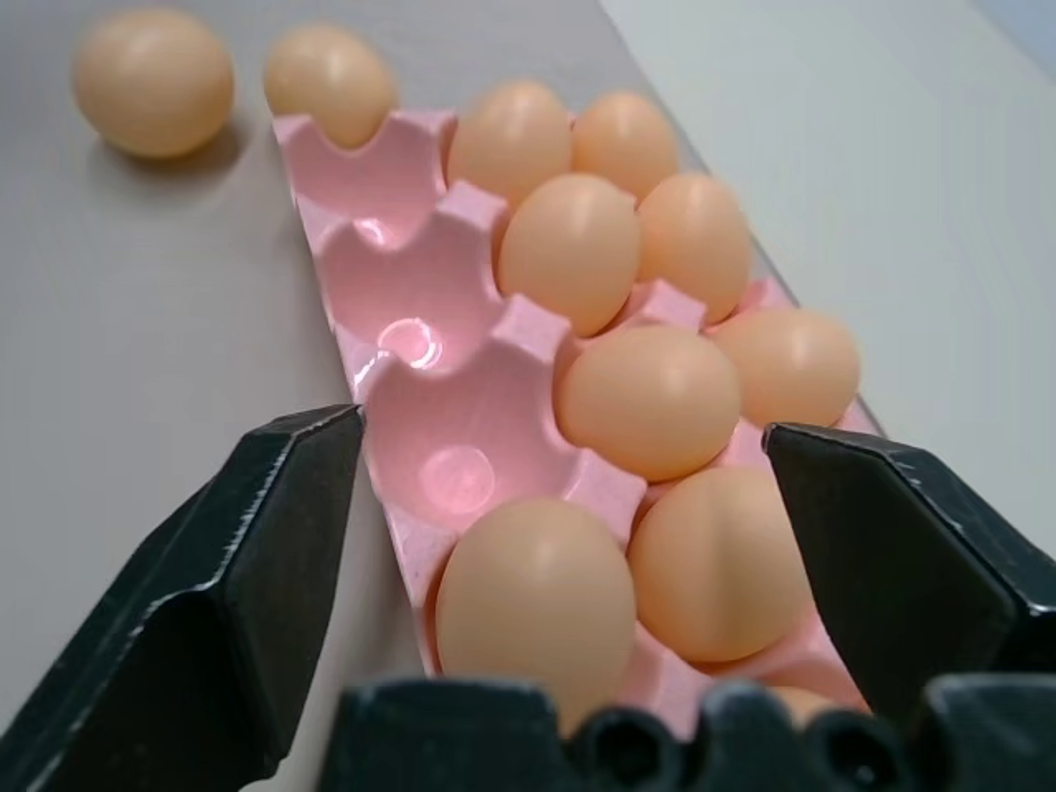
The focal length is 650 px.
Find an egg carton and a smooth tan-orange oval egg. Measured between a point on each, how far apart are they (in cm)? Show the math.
Egg carton: pixel (431, 391), depth ~ 16.1 cm
Smooth tan-orange oval egg: pixel (537, 593), depth ~ 11.9 cm
Offset across the image ~ 4.5 cm
Depth offset = 16.1 - 11.9 = 4.2 cm
Straight-line distance = sqrt(offset across the image**2 + depth offset**2) = sqrt(4.5**2 + 4.2**2) = 6.2 cm
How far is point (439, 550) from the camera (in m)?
0.130
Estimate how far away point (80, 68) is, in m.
0.185
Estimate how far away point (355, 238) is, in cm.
17.5
